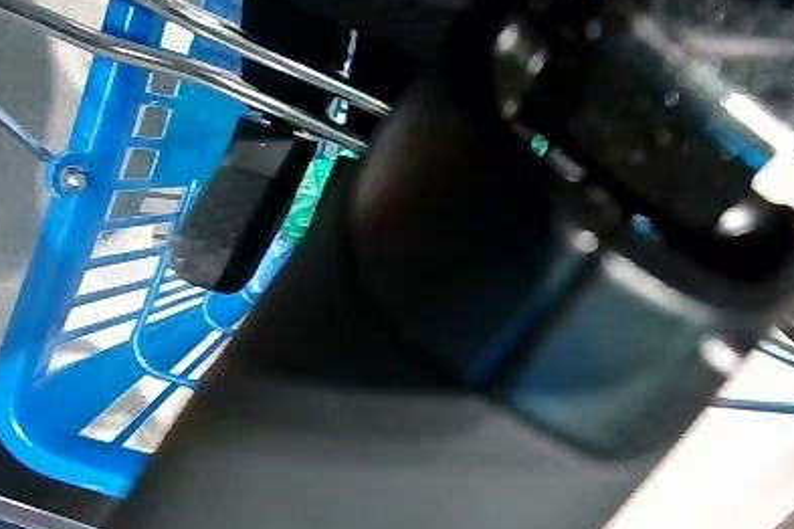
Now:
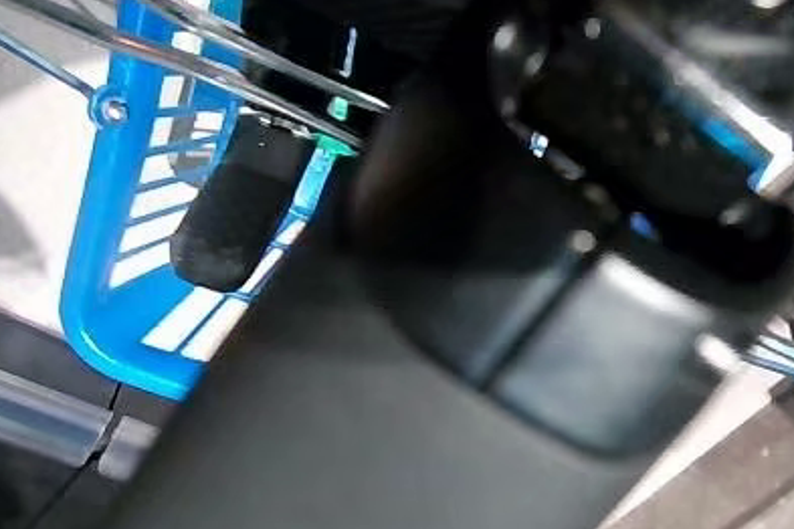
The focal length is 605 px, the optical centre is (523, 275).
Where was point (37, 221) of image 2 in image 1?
hidden
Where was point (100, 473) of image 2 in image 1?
out of view
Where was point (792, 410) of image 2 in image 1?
out of view
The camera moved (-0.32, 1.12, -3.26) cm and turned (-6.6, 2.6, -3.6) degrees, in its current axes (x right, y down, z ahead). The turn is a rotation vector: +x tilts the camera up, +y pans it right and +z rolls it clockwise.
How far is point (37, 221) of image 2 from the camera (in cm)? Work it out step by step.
In image 1: hidden, so can't triangulate
Depth by eye ≈ 46.6 cm
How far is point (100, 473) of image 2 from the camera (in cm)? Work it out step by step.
In image 1: out of view, so can't triangulate
Depth by eye ≈ 48.3 cm
